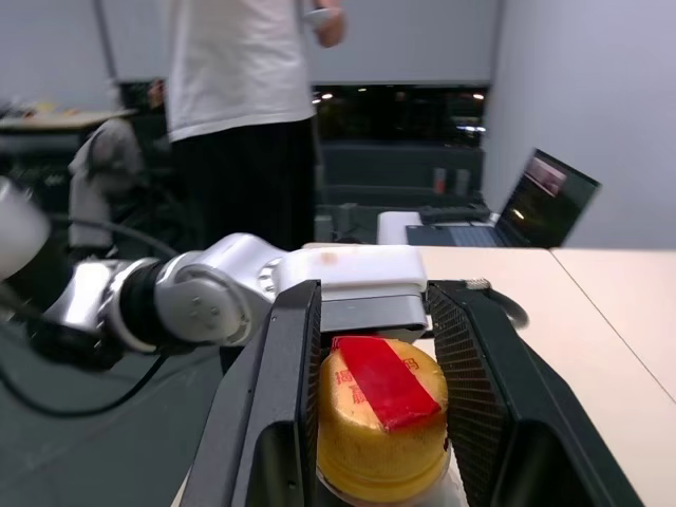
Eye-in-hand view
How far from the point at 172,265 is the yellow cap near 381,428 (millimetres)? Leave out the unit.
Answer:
204
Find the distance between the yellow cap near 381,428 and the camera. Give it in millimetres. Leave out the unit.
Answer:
83
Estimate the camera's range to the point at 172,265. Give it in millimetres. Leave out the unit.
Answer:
254
